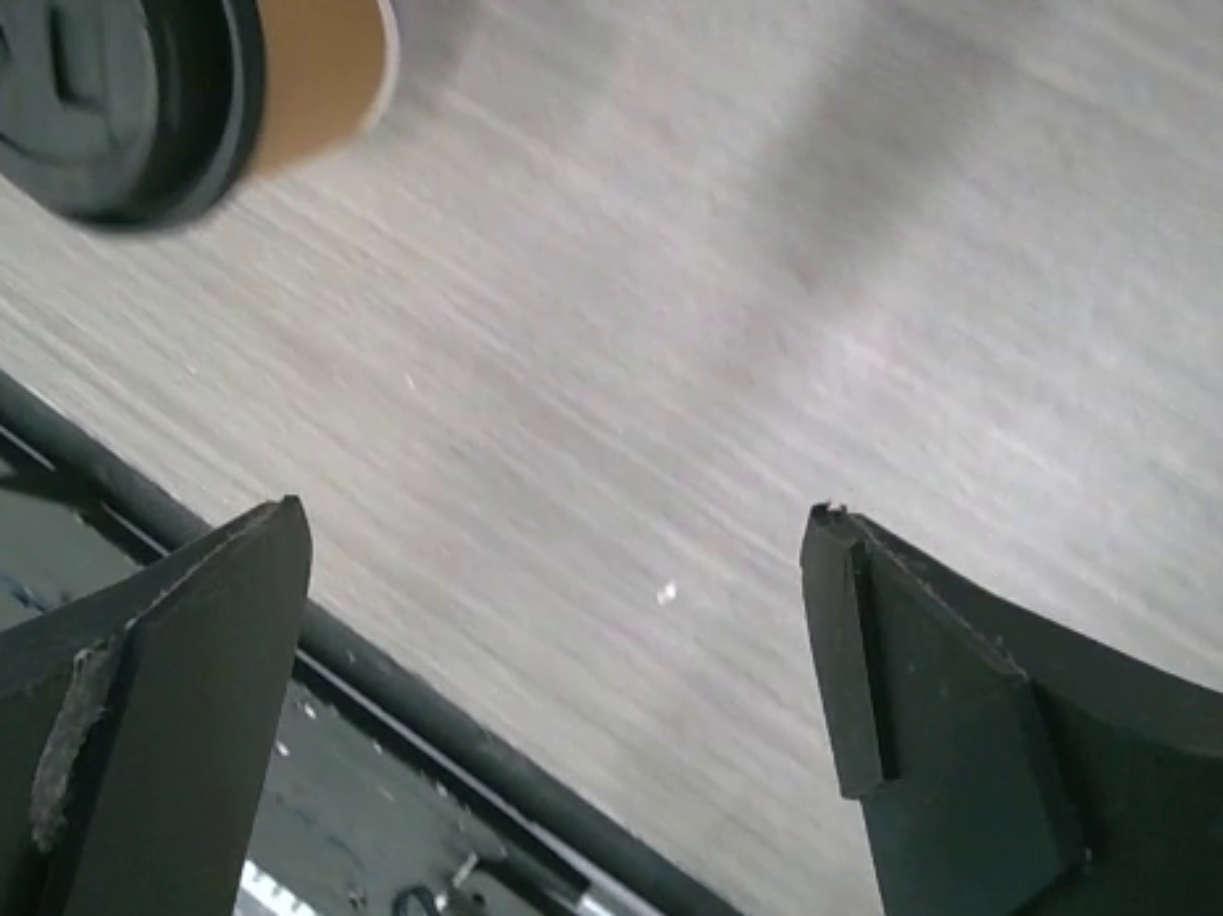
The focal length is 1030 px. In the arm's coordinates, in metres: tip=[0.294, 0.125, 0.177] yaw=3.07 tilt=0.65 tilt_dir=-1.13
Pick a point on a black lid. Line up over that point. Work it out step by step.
Black lid: pixel (93, 25)
Going straight down, the gripper lands at: (766, 301)
Gap right in the image ≈ -0.130 m
Gap up in the image ≈ 0.072 m
Image right, in the arm's axes = (cos(yaw), sin(yaw)) = (cos(3.07), sin(3.07)) = (-0.997, 0.072)
Image up, in the arm's axes = (-sin(yaw), cos(yaw)) = (-0.072, -0.997)
Move = gap right × image right + gap up × image up = -0.130 × (-0.997, 0.072) + 0.072 × (-0.072, -0.997) = (0.124, -0.081) m
Target = tip + move = (0.294, 0.125) + (0.124, -0.081) = (0.418, 0.044) m
Distance to move = √(0.124² + (-0.081)²) = 0.148 m
Lined up before the move (within 0.02 m)? 0.148 ≥ 0.02, so no
